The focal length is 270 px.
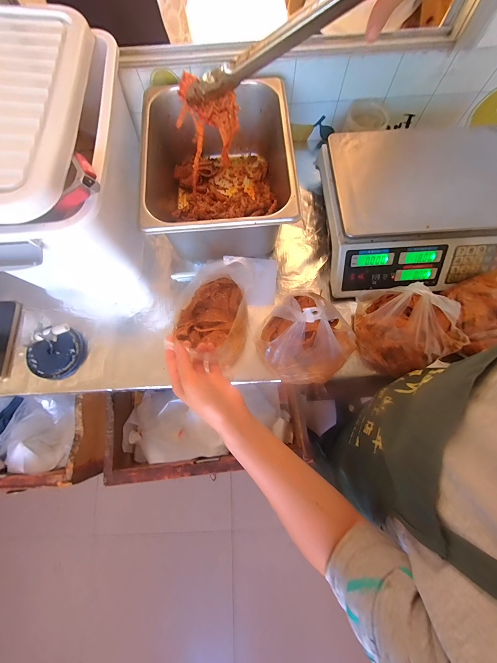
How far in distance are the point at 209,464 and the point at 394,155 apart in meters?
0.668

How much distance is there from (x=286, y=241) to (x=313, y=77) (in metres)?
0.316

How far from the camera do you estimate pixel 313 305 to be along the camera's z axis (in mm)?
423

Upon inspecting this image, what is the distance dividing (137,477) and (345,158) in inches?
27.71

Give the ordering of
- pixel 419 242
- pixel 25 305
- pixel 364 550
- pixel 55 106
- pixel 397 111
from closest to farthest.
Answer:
pixel 364 550, pixel 55 106, pixel 419 242, pixel 25 305, pixel 397 111

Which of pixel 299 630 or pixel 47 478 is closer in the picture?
pixel 47 478

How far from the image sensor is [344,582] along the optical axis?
247 millimetres

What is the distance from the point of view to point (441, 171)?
1.561 ft

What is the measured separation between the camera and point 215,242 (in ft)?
1.731

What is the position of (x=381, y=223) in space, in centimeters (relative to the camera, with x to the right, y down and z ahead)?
(22.5, -18.3, 45.1)

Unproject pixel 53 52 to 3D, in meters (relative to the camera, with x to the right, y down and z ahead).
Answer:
(-0.286, -0.407, 0.391)

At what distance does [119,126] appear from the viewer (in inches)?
20.22

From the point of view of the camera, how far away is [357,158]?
1.608 ft

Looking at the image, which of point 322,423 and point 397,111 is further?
point 322,423

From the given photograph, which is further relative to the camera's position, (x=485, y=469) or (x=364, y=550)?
(x=364, y=550)

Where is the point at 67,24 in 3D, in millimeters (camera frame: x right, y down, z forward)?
(-281, -476, 414)

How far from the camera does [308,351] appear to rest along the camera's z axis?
440 millimetres

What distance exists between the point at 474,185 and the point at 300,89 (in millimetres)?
386

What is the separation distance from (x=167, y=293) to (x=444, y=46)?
0.703 m

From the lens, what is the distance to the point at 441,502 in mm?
183

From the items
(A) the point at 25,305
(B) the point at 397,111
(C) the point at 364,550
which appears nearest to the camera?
(C) the point at 364,550

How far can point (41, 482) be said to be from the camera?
1.645ft

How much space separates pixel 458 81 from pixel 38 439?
114.1 centimetres
